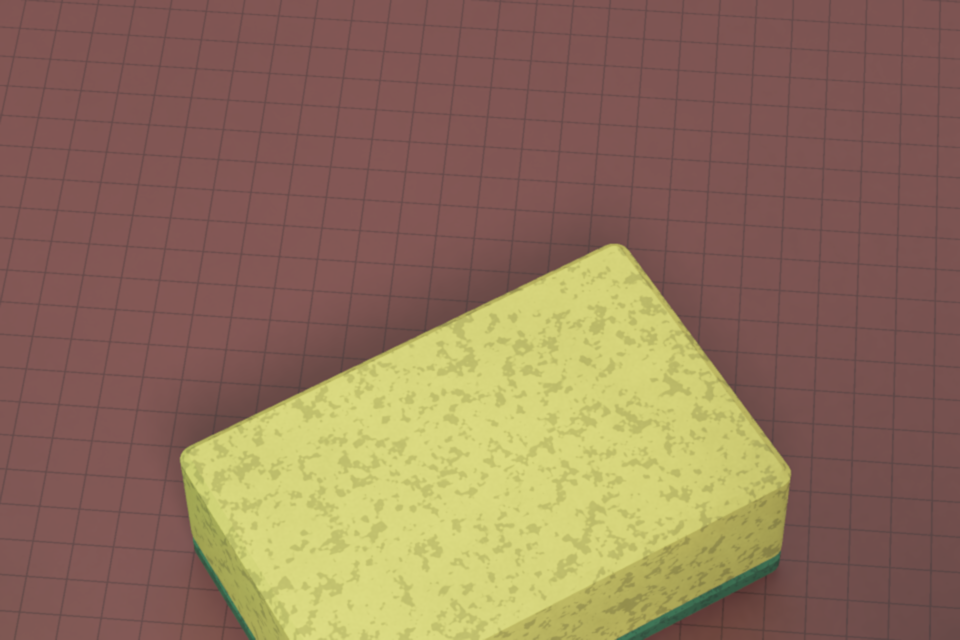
[INFO] line length point x=19, y=396 to the sponge near x=498, y=479: 13 cm
[INFO] depth of point x=215, y=473: 72 cm
[INFO] sensor-to-sponge near x=498, y=479 distance: 71 cm
[INFO] point x=612, y=343 depth: 73 cm
[INFO] range to point x=739, y=473: 71 cm
[INFO] direct distance point x=612, y=343–point x=388, y=442: 5 cm
